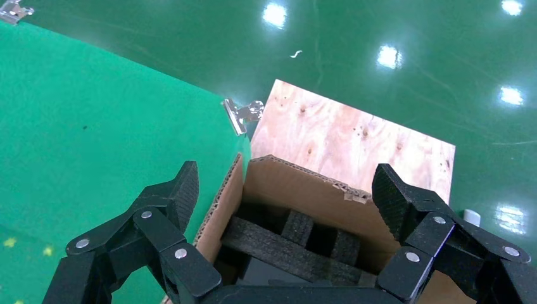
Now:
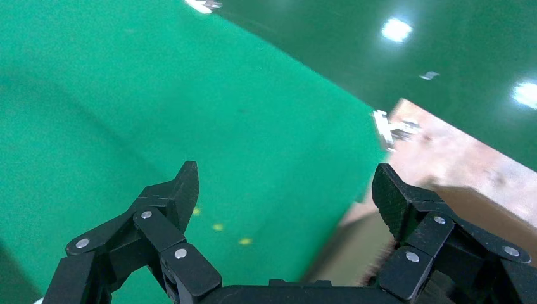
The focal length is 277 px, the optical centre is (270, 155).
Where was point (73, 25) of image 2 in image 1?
out of view
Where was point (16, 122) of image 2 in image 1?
out of view
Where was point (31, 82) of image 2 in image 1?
out of view
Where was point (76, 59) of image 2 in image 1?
out of view
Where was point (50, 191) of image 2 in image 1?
out of view
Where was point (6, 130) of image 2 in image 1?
out of view
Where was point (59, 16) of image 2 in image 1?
out of view
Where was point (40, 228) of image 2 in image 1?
out of view
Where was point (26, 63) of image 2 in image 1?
out of view
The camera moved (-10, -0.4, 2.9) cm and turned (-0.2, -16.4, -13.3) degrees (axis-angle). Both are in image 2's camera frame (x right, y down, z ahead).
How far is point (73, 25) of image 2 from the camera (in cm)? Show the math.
Same point in image 1: out of view, so can't triangulate
Depth by eye ≈ 64.3 cm
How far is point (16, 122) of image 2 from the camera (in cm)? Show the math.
Same point in image 1: out of view, so can't triangulate
Depth by eye ≈ 58.7 cm
